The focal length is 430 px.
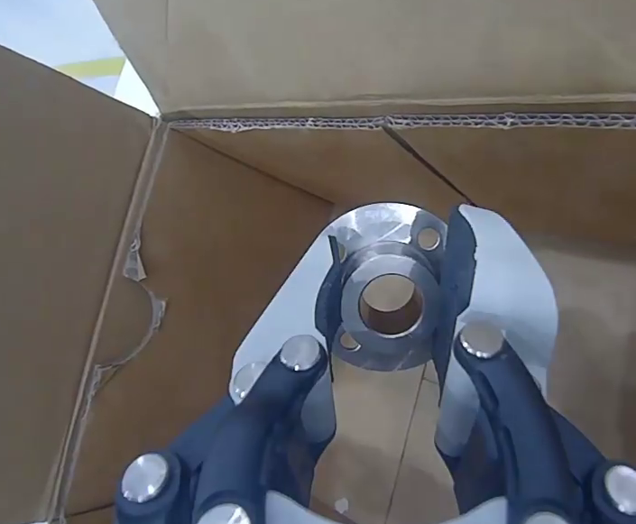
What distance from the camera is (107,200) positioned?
244mm

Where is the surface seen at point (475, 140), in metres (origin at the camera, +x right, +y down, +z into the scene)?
(0.052, -0.041, 0.139)

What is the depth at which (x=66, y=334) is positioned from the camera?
24.2 cm

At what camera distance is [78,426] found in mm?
254

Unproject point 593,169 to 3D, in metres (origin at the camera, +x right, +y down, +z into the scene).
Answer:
(0.091, -0.031, 0.130)

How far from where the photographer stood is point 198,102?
0.221m

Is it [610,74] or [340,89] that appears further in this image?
[340,89]

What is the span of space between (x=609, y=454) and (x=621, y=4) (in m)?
0.220

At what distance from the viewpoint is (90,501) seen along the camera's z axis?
0.265 metres

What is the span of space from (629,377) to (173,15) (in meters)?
0.277

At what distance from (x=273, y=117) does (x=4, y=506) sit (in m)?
0.232

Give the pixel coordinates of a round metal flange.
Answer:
(382, 303)

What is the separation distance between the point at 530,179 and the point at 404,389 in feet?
0.603

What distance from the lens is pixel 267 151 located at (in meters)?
0.247

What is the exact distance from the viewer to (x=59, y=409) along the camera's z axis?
0.246 meters

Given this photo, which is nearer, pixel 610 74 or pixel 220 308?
pixel 610 74

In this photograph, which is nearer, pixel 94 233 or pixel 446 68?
pixel 446 68

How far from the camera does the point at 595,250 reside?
22.7 cm
